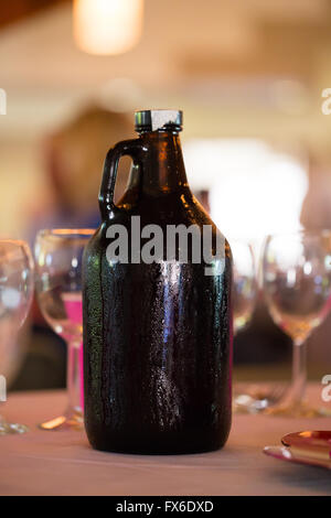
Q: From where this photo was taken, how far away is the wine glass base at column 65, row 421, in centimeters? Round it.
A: 126
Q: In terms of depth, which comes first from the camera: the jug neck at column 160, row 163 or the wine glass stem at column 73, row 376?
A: jug neck
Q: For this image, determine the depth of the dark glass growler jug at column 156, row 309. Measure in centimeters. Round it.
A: 109
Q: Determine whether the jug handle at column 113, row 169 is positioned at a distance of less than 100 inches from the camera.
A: Yes.
